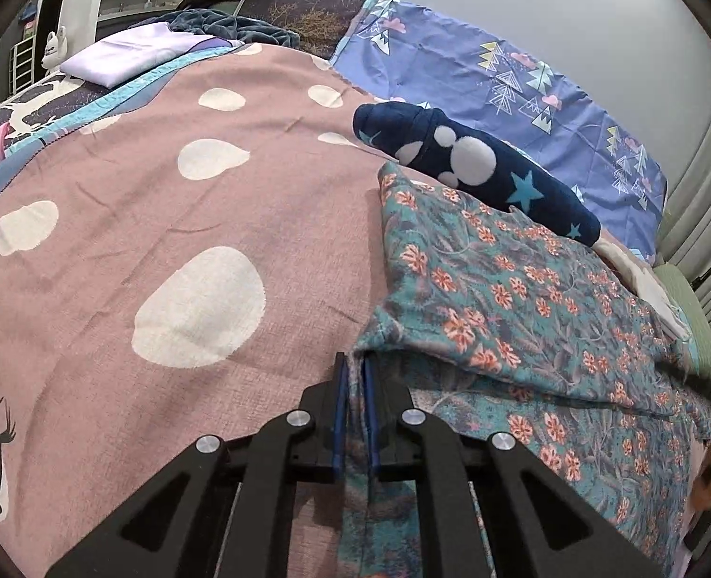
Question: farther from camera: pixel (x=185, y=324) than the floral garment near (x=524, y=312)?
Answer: no

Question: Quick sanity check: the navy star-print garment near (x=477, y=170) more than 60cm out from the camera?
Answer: no

